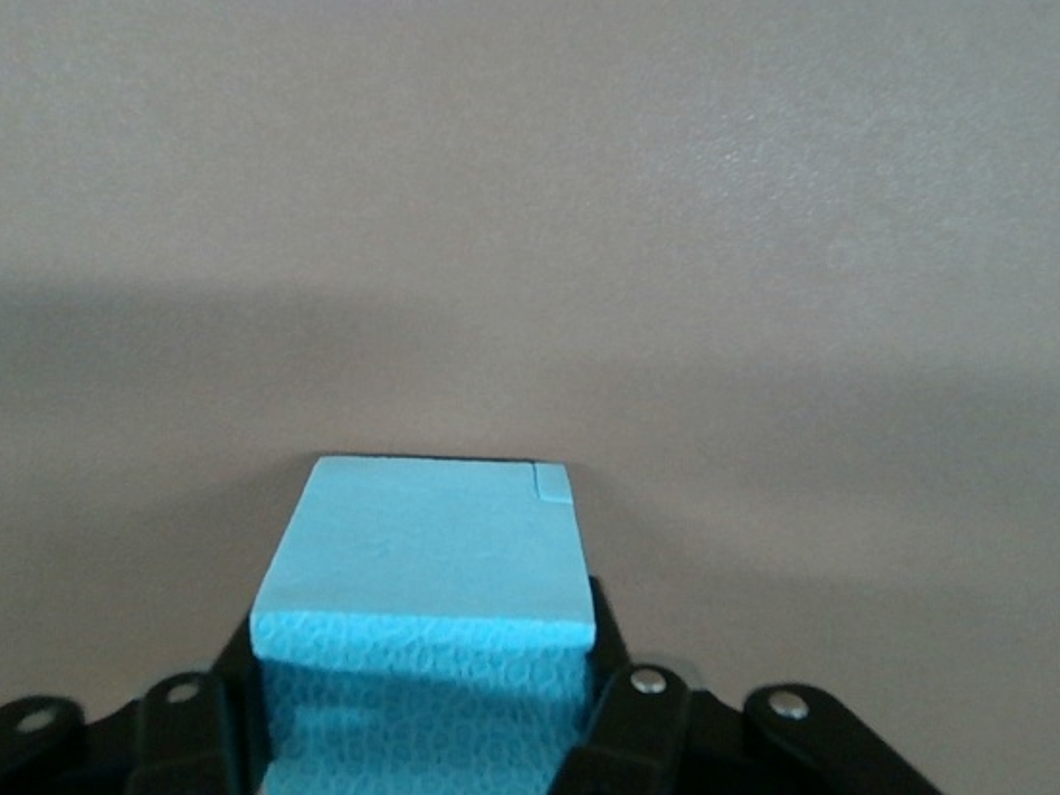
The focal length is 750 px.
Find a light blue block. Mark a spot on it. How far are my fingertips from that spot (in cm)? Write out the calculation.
Where the fingertips would meet: at (434, 607), depth ≈ 16.4 cm
Light blue block: at (426, 611), depth ≈ 11.7 cm
Ahead = object depth - fingertip depth = 11.7 - 16.4 = -4.7 cm
Right of the fingertips ≈ 0.2 cm
Down from the fingertips ≈ -1.6 cm
Straight-line distance = √(ahead² + right² + down²) = √((-4.7)² + 0.2² + (-1.6)²) = 5.0 cm
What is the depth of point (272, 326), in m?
0.18
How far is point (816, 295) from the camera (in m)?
0.18
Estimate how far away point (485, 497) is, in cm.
15.8
